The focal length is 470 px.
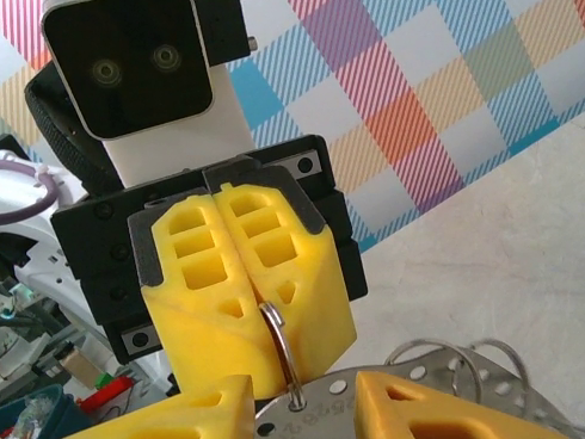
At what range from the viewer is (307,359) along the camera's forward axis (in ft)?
0.332

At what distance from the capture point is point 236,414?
75 millimetres

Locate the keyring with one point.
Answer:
(294,391)

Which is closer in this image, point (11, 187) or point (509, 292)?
point (11, 187)

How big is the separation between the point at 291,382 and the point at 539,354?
1.328 ft

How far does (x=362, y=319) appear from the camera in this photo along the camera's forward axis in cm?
61.8

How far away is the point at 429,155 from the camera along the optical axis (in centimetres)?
75.7

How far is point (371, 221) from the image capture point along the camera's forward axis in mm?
793

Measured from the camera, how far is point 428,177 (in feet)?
2.529

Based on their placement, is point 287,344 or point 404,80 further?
point 404,80

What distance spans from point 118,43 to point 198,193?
0.164 feet

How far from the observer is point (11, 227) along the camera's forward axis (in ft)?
1.304

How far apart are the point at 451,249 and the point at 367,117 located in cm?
24.4

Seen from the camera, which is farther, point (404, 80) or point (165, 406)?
point (404, 80)

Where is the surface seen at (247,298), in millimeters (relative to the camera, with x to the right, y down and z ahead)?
(-10, 18, 107)

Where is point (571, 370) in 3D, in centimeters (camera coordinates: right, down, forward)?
(23.7, 12.8, 39.2)

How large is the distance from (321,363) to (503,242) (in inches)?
20.72

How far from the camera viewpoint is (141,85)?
0.472 ft
